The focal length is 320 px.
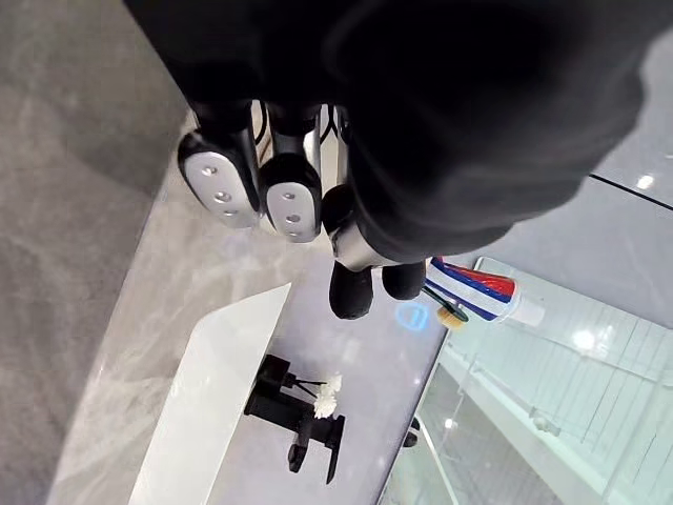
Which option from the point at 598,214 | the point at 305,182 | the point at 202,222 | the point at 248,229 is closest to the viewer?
the point at 305,182

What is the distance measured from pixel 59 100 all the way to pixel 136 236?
0.156 feet

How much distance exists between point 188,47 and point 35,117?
7.7cm

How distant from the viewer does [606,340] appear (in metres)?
0.560

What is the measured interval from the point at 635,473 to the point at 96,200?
87.2 centimetres

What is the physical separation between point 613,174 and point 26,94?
2.342 feet

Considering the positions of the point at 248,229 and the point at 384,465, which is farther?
the point at 384,465

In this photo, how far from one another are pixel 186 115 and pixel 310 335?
503 millimetres

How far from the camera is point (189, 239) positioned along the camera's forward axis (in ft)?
0.423

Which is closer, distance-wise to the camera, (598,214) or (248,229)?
(248,229)

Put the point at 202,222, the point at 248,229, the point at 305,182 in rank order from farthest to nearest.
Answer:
the point at 248,229
the point at 202,222
the point at 305,182

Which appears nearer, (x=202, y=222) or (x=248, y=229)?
(x=202, y=222)

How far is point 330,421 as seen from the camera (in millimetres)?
517

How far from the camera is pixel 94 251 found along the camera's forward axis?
0.098 metres

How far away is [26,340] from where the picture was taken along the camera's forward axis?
0.097 meters

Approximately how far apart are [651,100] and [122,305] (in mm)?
782

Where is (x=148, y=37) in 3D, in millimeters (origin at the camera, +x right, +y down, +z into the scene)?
(-36, -41, 58)

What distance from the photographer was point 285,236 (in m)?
0.119

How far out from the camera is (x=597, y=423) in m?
0.565

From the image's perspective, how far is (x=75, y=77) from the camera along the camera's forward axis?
9.6 centimetres

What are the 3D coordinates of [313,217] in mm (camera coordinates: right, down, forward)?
(-11, -15, 108)

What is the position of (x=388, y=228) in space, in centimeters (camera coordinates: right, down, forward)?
(1.0, -0.8, 7.5)

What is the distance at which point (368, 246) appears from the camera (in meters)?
0.094
